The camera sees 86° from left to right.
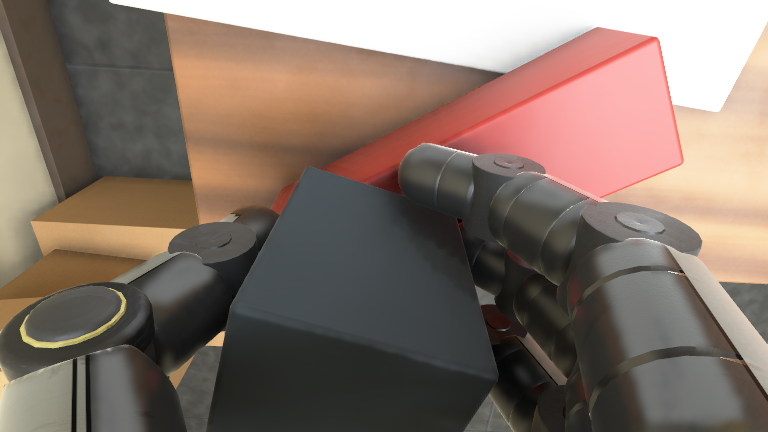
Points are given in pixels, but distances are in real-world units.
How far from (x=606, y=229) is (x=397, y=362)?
0.170ft

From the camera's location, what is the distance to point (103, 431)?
0.068 metres

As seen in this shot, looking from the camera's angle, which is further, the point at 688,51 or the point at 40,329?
the point at 688,51

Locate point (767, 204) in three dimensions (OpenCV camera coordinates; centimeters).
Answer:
(19.6, -0.6, 21.1)

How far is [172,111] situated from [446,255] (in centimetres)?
103.6

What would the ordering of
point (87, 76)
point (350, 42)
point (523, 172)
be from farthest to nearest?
1. point (87, 76)
2. point (350, 42)
3. point (523, 172)

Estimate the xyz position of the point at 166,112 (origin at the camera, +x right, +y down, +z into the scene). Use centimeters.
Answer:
(-51.9, -24.7, 98.4)

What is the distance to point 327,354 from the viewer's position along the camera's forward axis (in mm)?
88

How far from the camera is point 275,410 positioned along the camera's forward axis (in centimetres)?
9.6

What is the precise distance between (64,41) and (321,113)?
1048 millimetres

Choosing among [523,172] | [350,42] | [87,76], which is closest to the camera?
[523,172]

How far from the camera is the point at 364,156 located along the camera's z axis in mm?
182

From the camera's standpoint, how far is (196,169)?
206mm

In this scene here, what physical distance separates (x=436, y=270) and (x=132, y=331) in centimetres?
7.6

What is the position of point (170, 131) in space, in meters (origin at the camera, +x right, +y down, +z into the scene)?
(-0.520, -0.206, 1.005)

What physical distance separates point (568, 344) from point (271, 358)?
0.075 m

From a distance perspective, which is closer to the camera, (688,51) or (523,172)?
(523,172)

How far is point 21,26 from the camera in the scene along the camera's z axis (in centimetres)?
81.8

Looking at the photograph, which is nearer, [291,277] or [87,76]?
[291,277]

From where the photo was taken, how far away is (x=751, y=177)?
8.04 inches

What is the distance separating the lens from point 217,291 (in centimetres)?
11.6

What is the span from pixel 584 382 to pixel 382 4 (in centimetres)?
15.6

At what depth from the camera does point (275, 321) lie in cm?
8.4
